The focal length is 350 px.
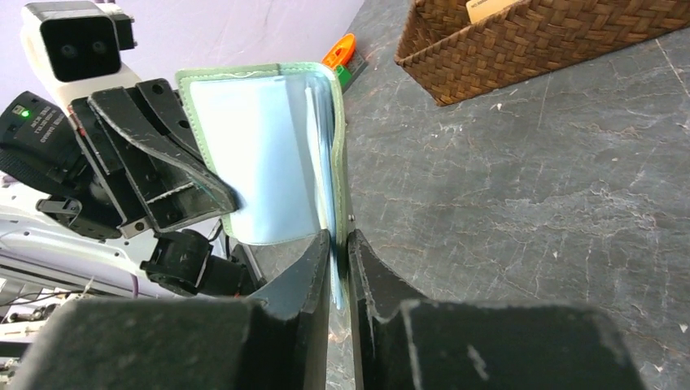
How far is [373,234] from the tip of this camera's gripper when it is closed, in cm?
24.9

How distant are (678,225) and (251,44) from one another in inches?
30.12

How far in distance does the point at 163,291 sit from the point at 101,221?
0.559 m

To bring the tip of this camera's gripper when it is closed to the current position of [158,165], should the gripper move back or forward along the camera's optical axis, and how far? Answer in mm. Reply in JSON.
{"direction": "forward", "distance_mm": 83}

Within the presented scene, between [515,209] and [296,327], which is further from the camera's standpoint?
[515,209]

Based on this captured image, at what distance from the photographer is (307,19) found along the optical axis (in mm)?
793

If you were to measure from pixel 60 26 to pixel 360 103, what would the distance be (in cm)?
40.3

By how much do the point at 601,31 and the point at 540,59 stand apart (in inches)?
1.82

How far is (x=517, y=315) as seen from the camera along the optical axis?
0.109ft

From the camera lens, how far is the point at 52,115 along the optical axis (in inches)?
10.67

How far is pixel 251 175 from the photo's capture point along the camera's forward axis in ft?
0.626

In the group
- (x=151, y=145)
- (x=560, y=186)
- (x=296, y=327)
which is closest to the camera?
(x=296, y=327)

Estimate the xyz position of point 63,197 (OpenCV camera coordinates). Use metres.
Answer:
(-0.255, 0.002, 0.317)

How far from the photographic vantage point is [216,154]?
0.190 m

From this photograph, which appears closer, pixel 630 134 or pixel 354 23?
pixel 630 134

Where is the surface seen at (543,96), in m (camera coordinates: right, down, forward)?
(0.173, -0.087, 0.302)

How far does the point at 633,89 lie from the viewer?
246 millimetres

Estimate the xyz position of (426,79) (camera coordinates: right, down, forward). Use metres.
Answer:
(0.087, -0.122, 0.365)

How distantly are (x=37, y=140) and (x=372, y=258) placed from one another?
29.2 cm

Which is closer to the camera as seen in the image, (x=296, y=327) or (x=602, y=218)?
(x=296, y=327)

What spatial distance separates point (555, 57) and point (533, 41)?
0.082 ft

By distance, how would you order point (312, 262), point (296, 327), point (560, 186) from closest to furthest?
point (296, 327), point (312, 262), point (560, 186)

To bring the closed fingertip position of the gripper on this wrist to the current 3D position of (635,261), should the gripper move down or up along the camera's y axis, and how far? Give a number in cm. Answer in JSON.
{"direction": "down", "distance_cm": 2.1}

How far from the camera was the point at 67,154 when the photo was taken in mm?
276

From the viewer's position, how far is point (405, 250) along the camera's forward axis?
345mm

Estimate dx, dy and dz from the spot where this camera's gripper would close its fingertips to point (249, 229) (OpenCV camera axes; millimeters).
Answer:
(-54, 3, 58)

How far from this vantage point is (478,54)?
0.314 metres
